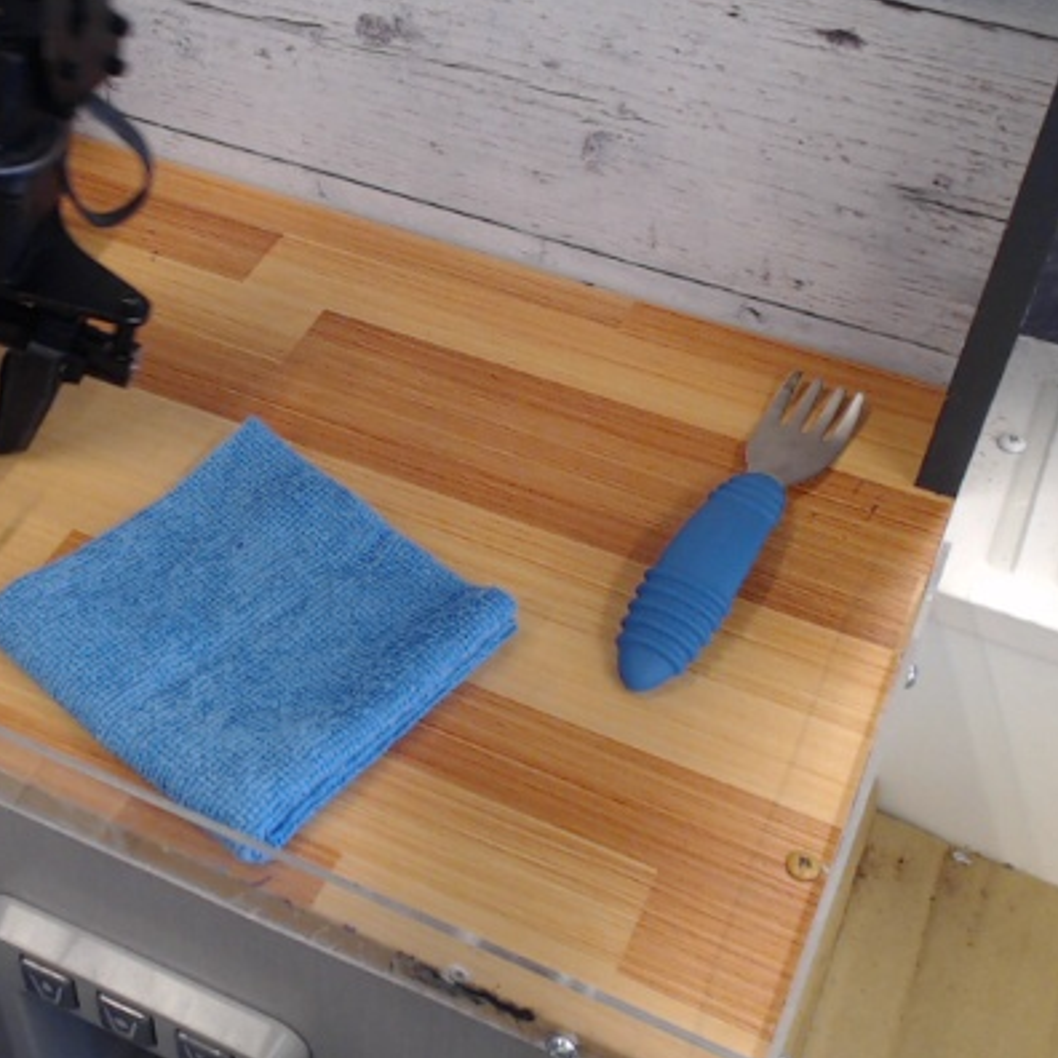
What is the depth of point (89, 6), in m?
0.39
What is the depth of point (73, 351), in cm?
46.6
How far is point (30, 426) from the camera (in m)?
0.48
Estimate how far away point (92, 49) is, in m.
0.40
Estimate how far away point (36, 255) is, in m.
0.46
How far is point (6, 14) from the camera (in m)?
0.40
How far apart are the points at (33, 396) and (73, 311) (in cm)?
3.3
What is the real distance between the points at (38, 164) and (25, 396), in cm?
8.0
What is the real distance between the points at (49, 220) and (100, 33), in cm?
7.8
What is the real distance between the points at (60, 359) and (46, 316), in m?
0.01
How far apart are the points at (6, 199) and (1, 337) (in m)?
0.06
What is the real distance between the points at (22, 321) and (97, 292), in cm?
2.7
